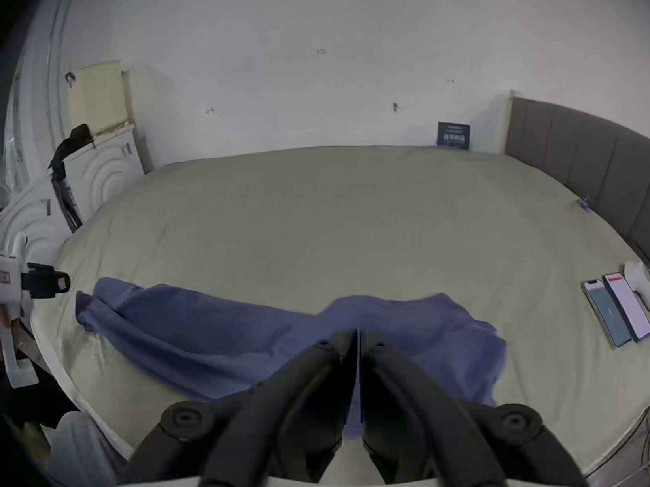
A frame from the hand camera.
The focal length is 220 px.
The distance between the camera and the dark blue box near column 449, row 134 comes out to 100.4 centimeters.
